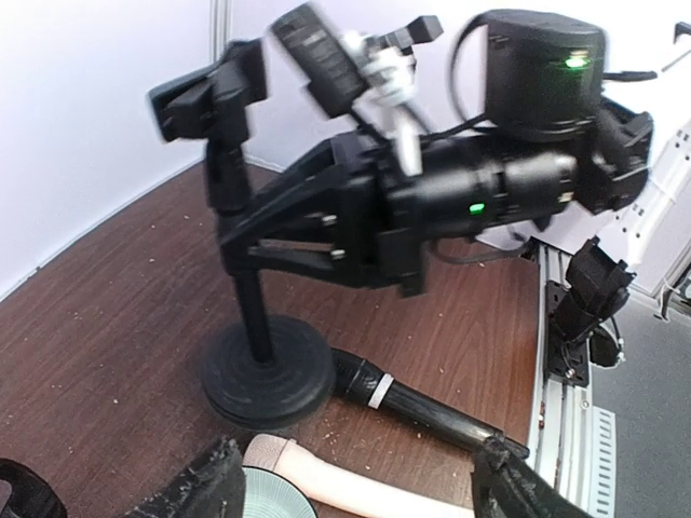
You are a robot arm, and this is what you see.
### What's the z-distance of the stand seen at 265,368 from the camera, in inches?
It's 10.5 in away.

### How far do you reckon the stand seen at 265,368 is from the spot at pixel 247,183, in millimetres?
Somewhere around 148 mm.

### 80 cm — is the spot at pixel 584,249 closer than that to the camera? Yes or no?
yes

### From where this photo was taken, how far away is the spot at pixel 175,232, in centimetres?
Maybe 52.5 cm.

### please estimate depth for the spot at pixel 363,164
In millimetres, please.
Close to 166 mm.

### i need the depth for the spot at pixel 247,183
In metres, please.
0.180 m.

